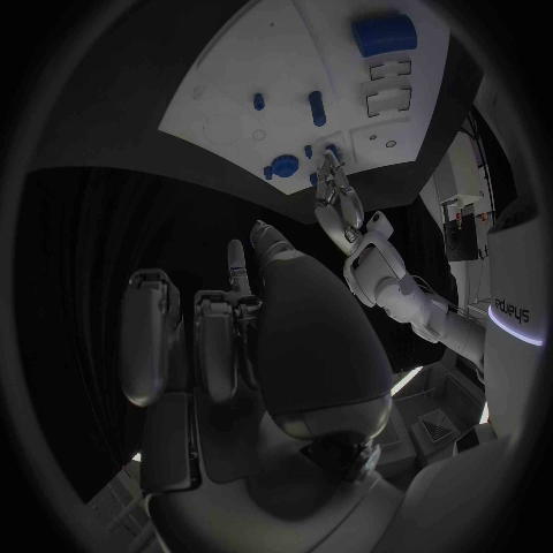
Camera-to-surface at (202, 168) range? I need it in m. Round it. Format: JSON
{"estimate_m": 0.29}
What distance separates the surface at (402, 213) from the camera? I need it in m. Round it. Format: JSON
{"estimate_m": 0.98}
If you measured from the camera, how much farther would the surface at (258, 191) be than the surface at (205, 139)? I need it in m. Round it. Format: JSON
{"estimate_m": 0.24}
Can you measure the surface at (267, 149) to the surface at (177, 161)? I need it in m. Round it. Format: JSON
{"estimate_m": 0.18}
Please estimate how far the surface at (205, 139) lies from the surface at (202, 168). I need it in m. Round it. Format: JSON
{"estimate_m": 0.09}
